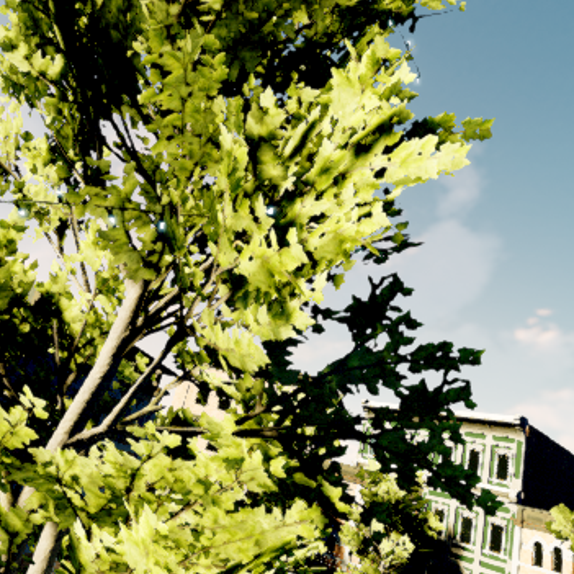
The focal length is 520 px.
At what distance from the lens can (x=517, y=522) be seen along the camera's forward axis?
2955 centimetres

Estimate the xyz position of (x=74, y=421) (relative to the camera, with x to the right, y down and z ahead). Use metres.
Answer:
(-2.34, 1.47, 5.45)

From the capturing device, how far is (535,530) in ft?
94.8

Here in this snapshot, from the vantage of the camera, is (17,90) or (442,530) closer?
(17,90)

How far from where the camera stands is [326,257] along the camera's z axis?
13.2ft

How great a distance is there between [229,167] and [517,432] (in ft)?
106

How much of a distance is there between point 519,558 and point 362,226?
30898mm

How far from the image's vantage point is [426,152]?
12.5ft

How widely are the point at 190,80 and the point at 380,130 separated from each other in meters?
1.53

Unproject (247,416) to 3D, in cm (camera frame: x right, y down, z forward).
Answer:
(-41, 127, 513)

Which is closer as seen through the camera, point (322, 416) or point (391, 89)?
point (391, 89)

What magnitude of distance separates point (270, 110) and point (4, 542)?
14.2ft

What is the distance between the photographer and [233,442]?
384 centimetres

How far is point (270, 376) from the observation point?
4919 mm

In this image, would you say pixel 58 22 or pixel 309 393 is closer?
pixel 309 393

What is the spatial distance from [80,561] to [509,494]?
30827 mm

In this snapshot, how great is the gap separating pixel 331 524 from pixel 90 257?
31.4 meters

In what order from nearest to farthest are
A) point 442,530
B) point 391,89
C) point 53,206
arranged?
point 391,89
point 53,206
point 442,530

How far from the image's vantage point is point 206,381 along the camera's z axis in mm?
7711

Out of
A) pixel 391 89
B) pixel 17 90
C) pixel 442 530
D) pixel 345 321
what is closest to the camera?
pixel 391 89

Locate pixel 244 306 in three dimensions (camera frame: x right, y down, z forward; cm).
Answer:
(-38, 17, 441)

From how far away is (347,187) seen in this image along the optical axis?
414 cm

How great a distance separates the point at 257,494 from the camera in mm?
15644
